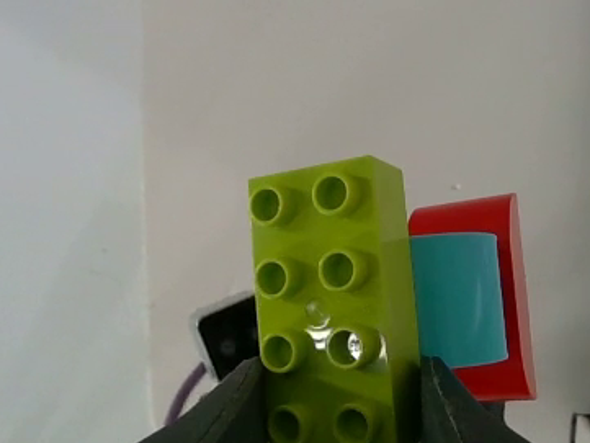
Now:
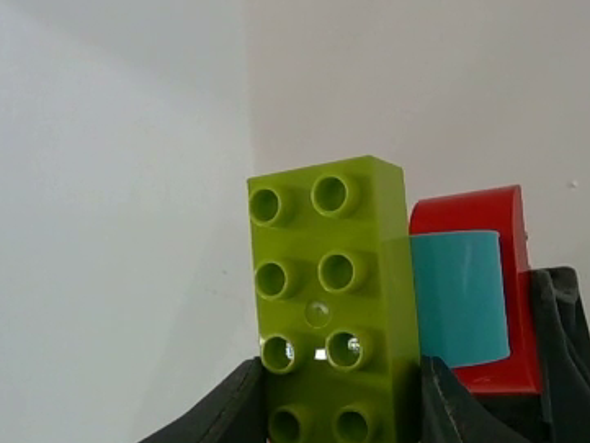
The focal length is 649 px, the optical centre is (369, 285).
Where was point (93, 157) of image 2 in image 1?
out of view
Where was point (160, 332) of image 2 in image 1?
[30, 314]
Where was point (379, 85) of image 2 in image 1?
[277, 80]
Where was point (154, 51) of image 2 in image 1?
[40, 18]
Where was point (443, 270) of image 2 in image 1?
moved
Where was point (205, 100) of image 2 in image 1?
[94, 76]
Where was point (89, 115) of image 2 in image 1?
out of view
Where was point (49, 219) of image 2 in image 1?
out of view
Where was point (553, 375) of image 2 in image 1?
moved
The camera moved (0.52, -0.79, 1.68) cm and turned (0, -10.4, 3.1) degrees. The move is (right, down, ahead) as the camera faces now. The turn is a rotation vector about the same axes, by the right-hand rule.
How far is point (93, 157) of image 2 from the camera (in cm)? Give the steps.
Same point in image 1: out of view, so can't triangulate
Estimated depth ≈ 90.4 cm
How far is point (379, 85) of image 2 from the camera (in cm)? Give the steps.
Same point in image 1: (277, 80)
Lens distortion: small
Without the rotation = (277, 80) rotated by (0, 10.4, -3.1) degrees = (385, 84)
Parallax in x = 385 - 379 = 6 px, too small to triangulate
Estimated depth ≈ 75.4 cm
